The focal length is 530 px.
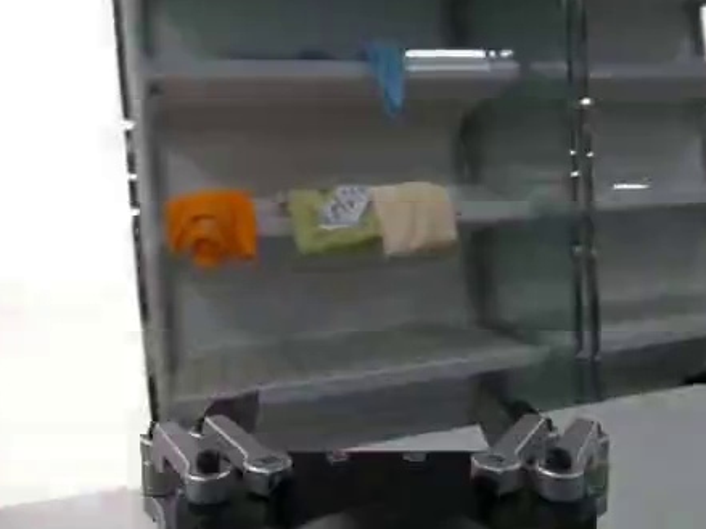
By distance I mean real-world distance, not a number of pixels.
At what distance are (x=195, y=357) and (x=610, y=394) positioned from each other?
4.438ft

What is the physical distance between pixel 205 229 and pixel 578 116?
0.86 metres

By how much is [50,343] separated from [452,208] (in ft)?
4.09

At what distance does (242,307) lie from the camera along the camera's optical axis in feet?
4.91

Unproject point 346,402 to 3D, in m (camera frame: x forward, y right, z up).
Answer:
(1.547, -0.020, -0.404)

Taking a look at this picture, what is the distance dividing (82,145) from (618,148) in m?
1.76

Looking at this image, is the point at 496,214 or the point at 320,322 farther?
the point at 320,322

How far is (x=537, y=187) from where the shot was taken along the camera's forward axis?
1334 millimetres

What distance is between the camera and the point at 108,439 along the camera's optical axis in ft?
5.26

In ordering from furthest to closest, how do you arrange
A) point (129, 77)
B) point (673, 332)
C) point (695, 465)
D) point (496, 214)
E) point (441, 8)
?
point (441, 8), point (673, 332), point (496, 214), point (129, 77), point (695, 465)

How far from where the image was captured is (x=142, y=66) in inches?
44.42

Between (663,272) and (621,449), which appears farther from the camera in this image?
(663,272)

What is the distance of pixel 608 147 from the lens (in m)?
1.86

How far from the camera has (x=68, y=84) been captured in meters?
1.56

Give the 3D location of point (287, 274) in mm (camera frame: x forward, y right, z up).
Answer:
(1528, -191, -28)

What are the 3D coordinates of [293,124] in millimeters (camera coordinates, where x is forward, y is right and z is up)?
(1555, -175, 409)

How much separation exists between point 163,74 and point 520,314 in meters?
1.07

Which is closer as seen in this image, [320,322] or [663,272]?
[320,322]

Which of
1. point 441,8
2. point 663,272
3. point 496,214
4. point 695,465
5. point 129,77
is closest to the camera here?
point 695,465

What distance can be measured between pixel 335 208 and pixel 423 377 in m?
0.44

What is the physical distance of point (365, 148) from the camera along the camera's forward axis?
161.4 centimetres

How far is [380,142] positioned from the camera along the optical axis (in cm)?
162.6

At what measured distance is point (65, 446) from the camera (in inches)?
62.25
